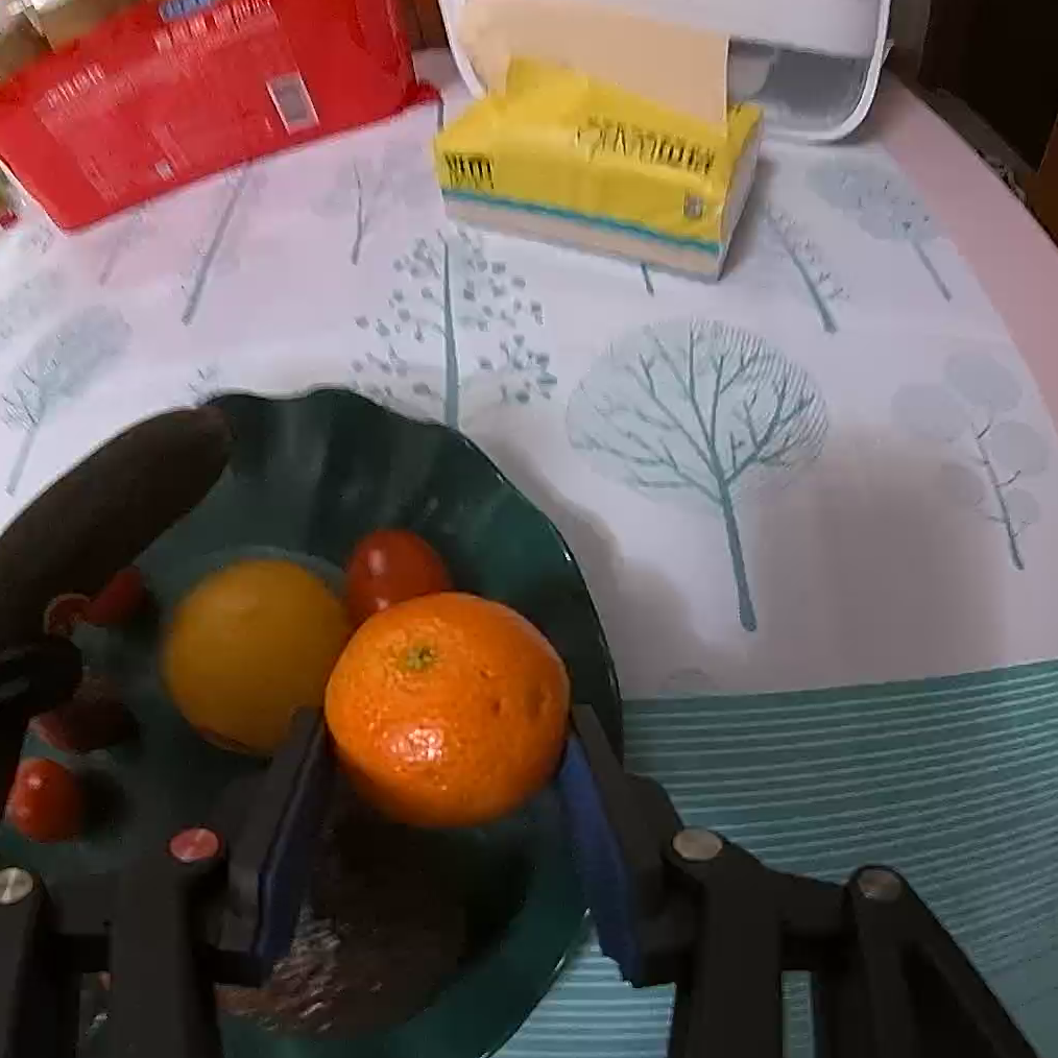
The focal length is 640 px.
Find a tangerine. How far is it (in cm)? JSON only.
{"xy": [449, 693], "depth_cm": 10.3}
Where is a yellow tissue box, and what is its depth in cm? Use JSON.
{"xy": [564, 155], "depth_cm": 22.1}
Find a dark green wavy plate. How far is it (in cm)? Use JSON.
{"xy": [327, 466], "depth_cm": 21.1}
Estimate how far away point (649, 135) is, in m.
0.208
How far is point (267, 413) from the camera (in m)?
0.217
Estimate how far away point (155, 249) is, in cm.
33.4
